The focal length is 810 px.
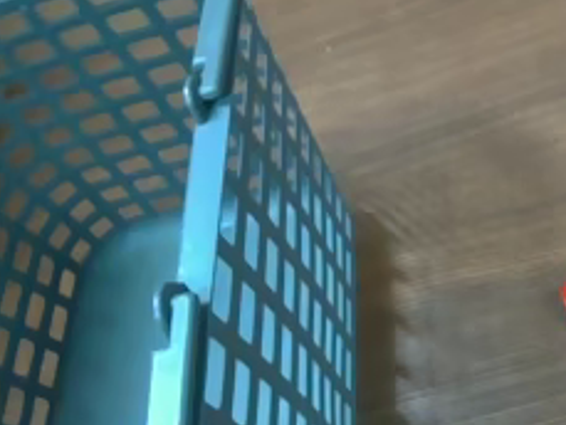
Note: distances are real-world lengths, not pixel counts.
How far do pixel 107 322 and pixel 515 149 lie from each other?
0.34 metres

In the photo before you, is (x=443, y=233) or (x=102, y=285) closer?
(x=443, y=233)

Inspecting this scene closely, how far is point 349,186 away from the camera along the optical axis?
2.100ft

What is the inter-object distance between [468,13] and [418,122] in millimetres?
118

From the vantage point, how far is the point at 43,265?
656 mm

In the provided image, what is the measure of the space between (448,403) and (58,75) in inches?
13.07

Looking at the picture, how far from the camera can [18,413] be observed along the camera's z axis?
59.9cm

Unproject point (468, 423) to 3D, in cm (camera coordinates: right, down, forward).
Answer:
(11.8, 13.4, 49.6)

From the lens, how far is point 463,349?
0.52m

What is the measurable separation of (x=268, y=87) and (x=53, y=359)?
1.060 ft

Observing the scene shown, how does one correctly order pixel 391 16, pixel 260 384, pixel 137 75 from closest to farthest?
pixel 260 384 < pixel 137 75 < pixel 391 16

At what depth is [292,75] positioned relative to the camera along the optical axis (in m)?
0.74

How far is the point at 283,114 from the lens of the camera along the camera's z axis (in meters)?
0.46

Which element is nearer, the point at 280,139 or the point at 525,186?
the point at 280,139

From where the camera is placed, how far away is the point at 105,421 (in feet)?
1.98

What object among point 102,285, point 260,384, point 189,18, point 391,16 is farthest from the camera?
point 391,16

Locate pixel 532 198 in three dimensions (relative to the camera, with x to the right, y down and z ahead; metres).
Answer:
(0.180, -0.010, 0.558)

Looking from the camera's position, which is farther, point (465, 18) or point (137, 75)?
point (465, 18)

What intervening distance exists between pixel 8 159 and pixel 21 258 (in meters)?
0.08

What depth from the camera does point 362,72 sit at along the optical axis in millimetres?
701

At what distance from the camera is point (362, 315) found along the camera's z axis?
57.3 cm

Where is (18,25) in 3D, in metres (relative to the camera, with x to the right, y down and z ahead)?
(-0.158, -0.113, 0.516)

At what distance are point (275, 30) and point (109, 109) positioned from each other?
0.26m
